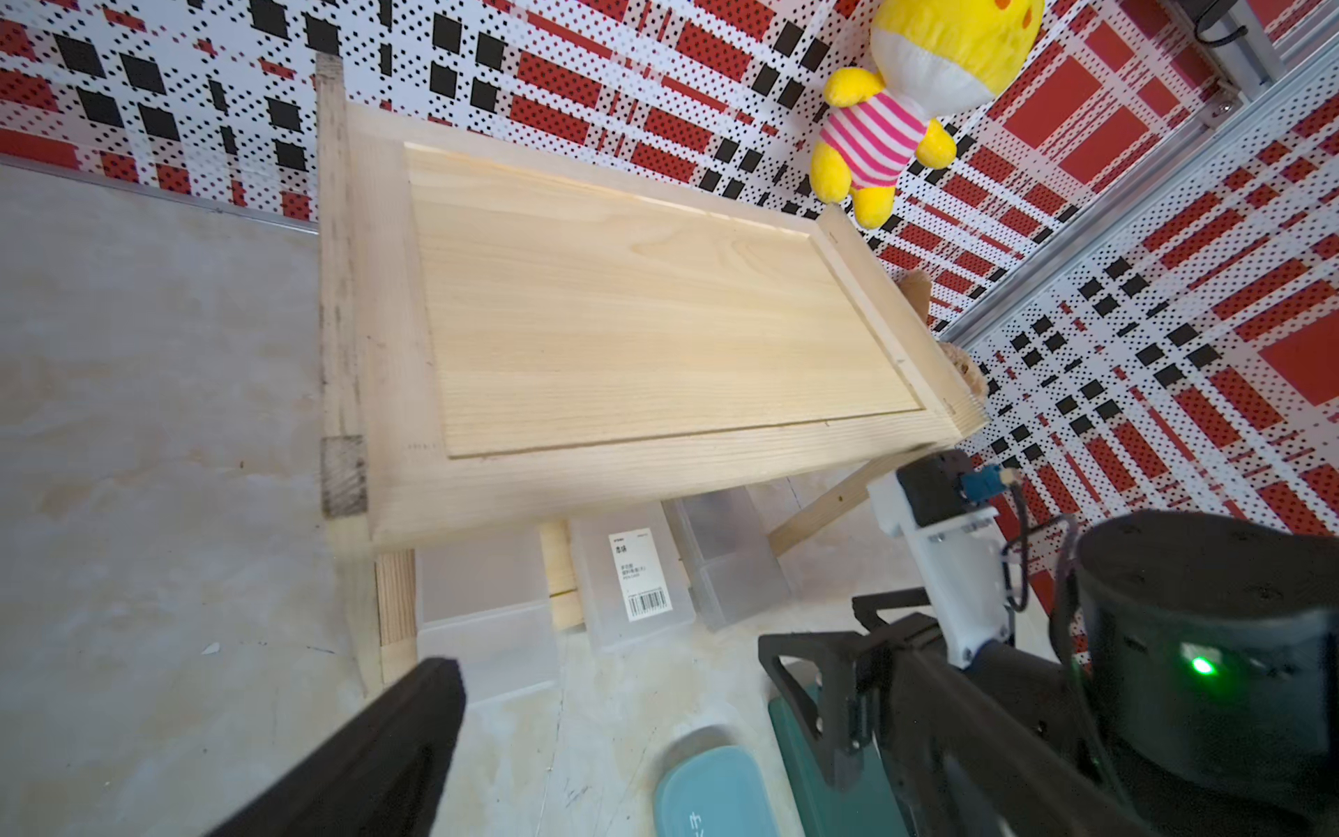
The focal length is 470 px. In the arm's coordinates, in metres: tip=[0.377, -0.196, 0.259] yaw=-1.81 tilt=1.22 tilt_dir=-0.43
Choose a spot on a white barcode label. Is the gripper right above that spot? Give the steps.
White barcode label: pixel (630, 545)
Going straight down, the gripper lands at: (483, 784)
Offset right in the image: about 0.060 m
Offset up in the image: about 0.126 m
Image right, in the arm's axes = (cos(yaw), sin(yaw)) = (cos(-1.81), sin(-1.81)) = (-0.237, -0.972)
Image up, in the arm's axes = (-sin(yaw), cos(yaw)) = (0.972, -0.237)
Move = offset right * image right + offset up * image up = 0.060 * (-0.237, -0.972) + 0.126 * (0.972, -0.237) = (0.108, -0.088) m
Goal = tip + move = (0.377, -0.196) + (0.108, -0.088) = (0.485, -0.284) m
Length of the move = sqrt(0.108^2 + (-0.088)^2) = 0.139 m
Lined up (within 0.02 m)? 0.139 >= 0.02, so no
